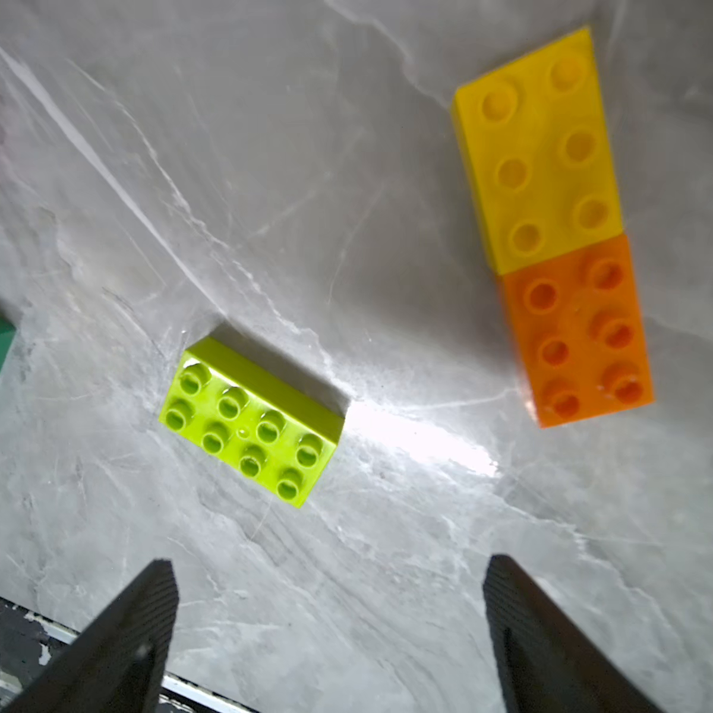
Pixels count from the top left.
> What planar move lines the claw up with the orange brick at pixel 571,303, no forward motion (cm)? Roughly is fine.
Right by 7 cm / up by 5 cm.
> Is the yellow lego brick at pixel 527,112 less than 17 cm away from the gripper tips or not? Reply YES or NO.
YES.
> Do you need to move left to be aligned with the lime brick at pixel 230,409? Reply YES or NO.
YES.
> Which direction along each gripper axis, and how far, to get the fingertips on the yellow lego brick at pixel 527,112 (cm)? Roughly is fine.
Right by 5 cm / up by 9 cm / forward by 5 cm.
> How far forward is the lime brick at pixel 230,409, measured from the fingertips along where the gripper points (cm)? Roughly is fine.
6 cm.
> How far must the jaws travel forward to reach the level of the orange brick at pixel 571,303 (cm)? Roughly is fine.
5 cm.
